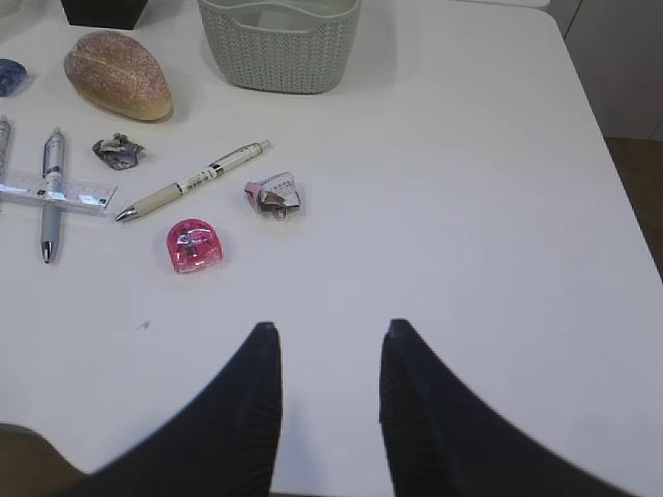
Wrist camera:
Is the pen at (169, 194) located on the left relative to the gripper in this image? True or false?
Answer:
True
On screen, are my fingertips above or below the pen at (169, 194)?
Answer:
Below
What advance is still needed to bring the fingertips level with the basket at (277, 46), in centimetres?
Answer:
39.6 cm
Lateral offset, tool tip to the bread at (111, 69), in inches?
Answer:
7.1 in left
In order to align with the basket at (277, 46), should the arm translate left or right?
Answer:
Left
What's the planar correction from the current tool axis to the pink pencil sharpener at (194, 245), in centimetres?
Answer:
9.5 cm left, 9.4 cm down
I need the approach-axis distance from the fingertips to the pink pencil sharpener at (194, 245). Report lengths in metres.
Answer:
0.241 m
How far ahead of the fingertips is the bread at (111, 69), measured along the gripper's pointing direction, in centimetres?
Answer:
36.6 cm
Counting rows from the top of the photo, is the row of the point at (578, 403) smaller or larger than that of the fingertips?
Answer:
Larger
